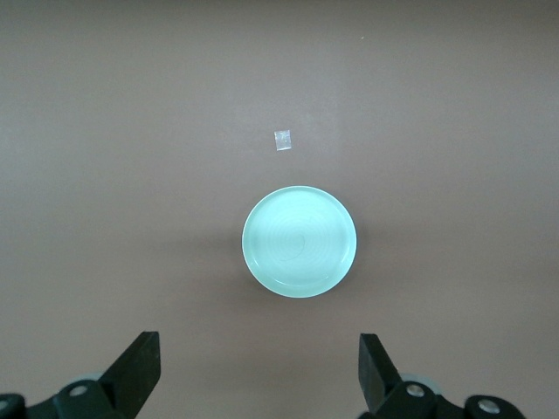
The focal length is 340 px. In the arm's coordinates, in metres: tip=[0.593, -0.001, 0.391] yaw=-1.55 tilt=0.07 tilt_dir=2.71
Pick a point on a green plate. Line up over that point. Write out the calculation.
Green plate: pixel (300, 237)
Going straight down, the gripper lands at: (283, 214)
Offset right in the picture ≈ 0.027 m
Offset up in the picture ≈ -0.039 m
Picture right, in the arm's axes = (cos(yaw), sin(yaw)) = (cos(-1.55), sin(-1.55)) = (0.021, -1.000)
Picture up, in the arm's axes = (-sin(yaw), cos(yaw)) = (1.000, 0.021)
Move = offset right × picture right + offset up × picture up = 0.027 × (0.021, -1.000) + (-0.039) × (1.000, 0.021) = (-0.038, -0.028) m
Goal = tip + move = (0.593, -0.001) + (-0.038, -0.028) = (0.555, -0.029) m
Distance to move = √((-0.038)² + (-0.028)²) = 0.047 m
Lined up to begin with (within 0.02 m)? 0.047 ≥ 0.02, so no
